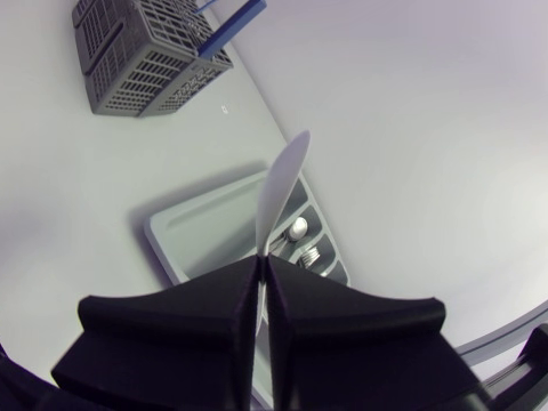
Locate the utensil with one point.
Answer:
[282,188]

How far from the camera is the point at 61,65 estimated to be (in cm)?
19.2

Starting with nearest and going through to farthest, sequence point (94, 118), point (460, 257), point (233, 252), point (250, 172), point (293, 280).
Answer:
point (293, 280) → point (94, 118) → point (233, 252) → point (250, 172) → point (460, 257)

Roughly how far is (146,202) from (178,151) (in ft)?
0.347

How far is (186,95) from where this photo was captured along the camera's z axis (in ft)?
1.032

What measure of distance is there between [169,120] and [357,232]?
0.595 metres

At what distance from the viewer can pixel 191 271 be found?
0.273m

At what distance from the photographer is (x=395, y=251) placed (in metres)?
0.701

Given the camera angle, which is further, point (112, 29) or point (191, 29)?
point (191, 29)

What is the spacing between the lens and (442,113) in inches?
22.27

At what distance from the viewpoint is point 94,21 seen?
0.638 ft

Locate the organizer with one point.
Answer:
(179, 223)

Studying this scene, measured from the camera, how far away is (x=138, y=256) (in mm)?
224

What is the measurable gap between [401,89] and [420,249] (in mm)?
457

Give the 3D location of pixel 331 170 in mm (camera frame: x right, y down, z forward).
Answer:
(164, -98, 722)

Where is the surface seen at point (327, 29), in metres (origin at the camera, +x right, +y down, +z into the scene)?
(0.160, -0.510, 0.618)

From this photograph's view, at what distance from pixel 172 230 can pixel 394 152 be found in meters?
0.601

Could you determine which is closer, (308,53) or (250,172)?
(250,172)

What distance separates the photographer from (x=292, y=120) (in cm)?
72.8
